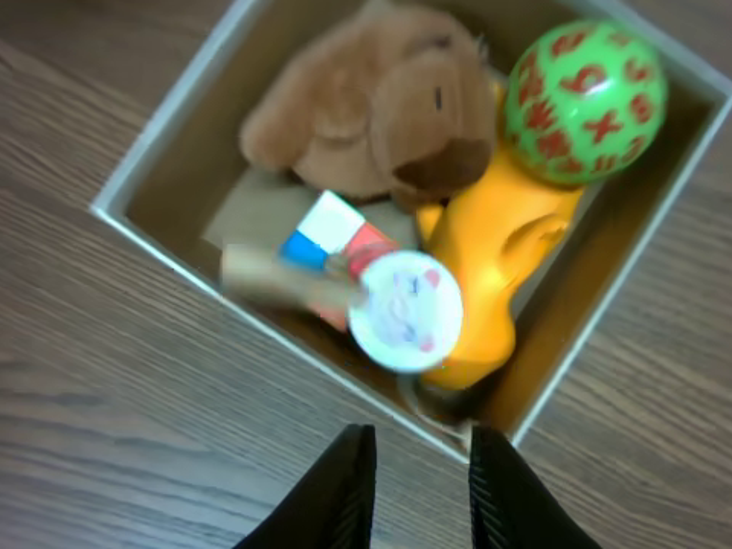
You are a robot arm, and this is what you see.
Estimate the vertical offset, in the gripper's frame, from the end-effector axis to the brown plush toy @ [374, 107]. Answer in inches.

Up by 1.9 inches

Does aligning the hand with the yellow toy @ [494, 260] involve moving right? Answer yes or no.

Yes

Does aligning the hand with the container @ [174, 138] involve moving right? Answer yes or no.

No

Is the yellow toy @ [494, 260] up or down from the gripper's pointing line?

Down

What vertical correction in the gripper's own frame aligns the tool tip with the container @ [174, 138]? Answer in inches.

Up by 1.4 inches

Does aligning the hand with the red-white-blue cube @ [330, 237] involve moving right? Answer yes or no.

No

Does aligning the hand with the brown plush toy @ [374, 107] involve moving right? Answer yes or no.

No

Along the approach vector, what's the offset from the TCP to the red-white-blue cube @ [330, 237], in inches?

6.0 inches

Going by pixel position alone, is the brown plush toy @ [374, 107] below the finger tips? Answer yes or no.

No

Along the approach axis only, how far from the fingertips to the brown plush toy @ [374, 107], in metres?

0.141 metres

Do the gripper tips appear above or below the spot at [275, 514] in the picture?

Above

